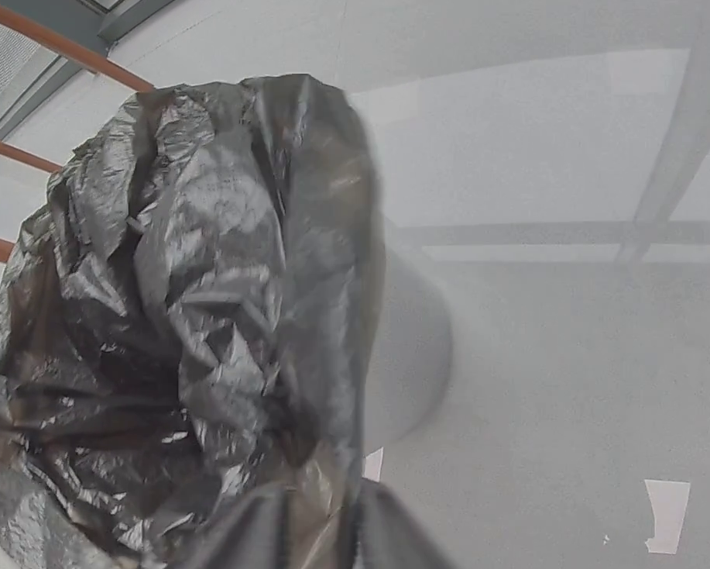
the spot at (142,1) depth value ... 74.5 centimetres
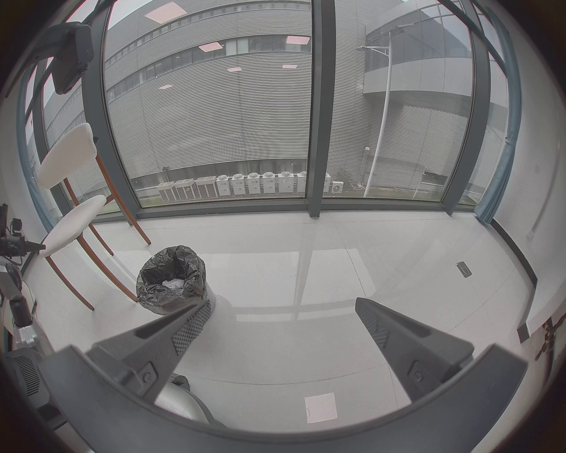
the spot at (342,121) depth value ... 75.8 centimetres
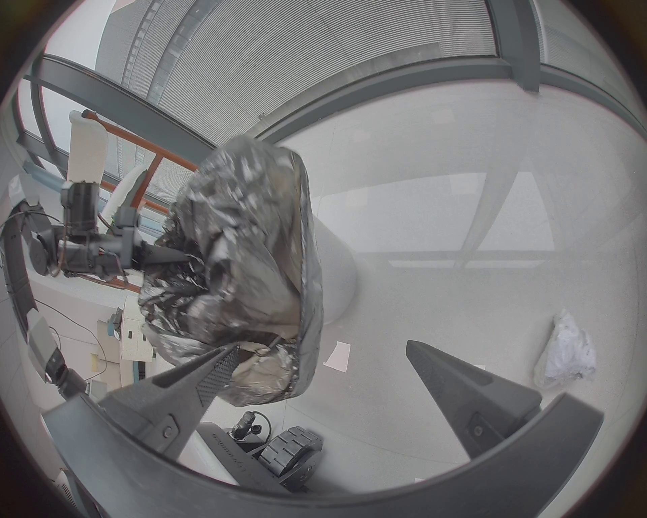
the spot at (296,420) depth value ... 30.6 centimetres
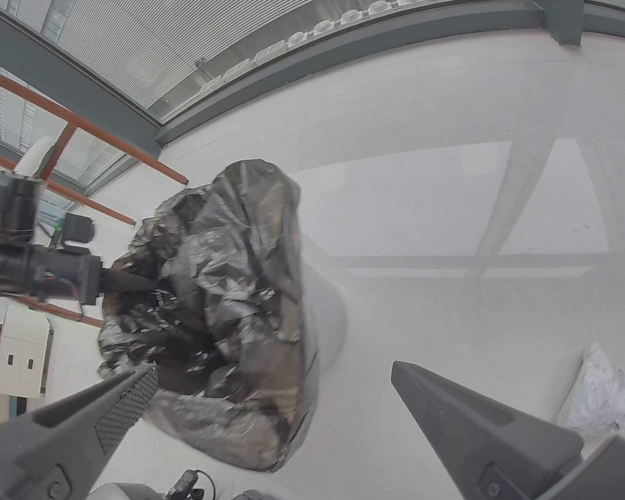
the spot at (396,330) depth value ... 32.9 centimetres
